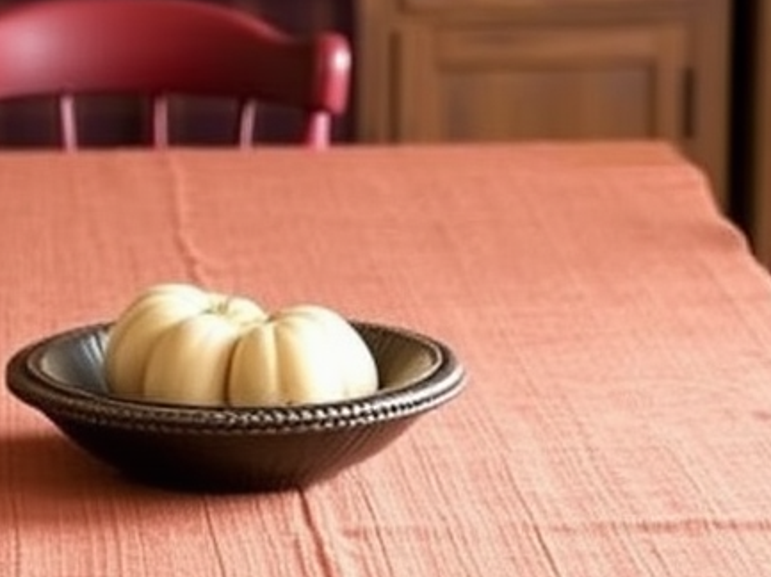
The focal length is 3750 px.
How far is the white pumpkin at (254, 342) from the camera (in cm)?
237.7
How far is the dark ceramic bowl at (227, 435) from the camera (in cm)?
235.5
